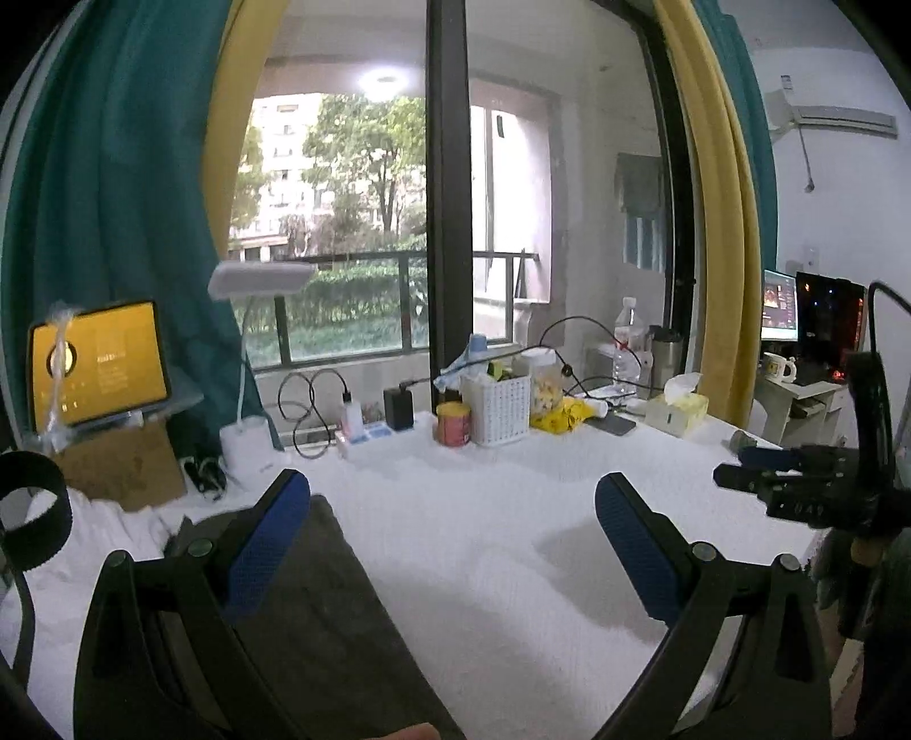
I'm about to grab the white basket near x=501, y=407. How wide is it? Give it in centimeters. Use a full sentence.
A gripper closing on the white basket near x=501, y=407 needs an opening of about 9.1 cm.

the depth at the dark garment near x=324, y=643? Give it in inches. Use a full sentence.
The dark garment near x=324, y=643 has a depth from the camera of 7.7 in.

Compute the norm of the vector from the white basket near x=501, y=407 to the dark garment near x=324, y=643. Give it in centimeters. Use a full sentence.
A string stretched from the white basket near x=501, y=407 to the dark garment near x=324, y=643 would measure 39.6 cm.

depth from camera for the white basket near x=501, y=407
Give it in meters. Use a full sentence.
The white basket near x=501, y=407 lies at roughly 0.517 m from the camera.

